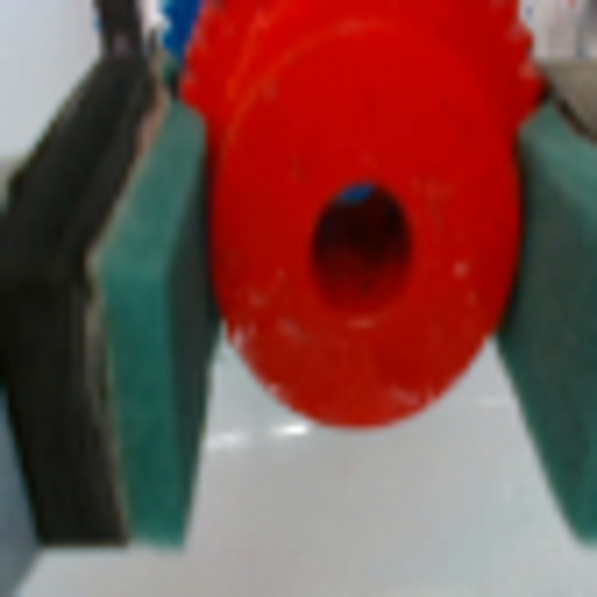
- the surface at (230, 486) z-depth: 37.1 cm.
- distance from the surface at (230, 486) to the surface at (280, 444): 5.3 cm.
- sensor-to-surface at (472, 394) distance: 34.4 cm.
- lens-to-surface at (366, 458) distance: 36.0 cm.
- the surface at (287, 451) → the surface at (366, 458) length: 5.5 cm.
